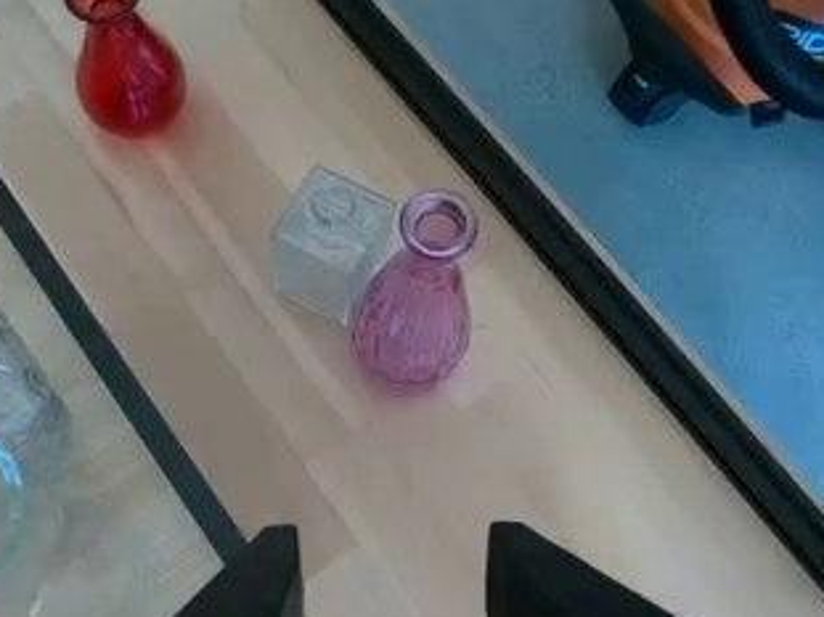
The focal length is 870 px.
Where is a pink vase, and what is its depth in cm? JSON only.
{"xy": [412, 321], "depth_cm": 45.1}
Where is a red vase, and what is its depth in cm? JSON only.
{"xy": [128, 59], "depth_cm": 51.2}
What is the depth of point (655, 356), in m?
0.504
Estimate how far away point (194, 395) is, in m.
0.516
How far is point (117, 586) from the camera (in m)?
0.340
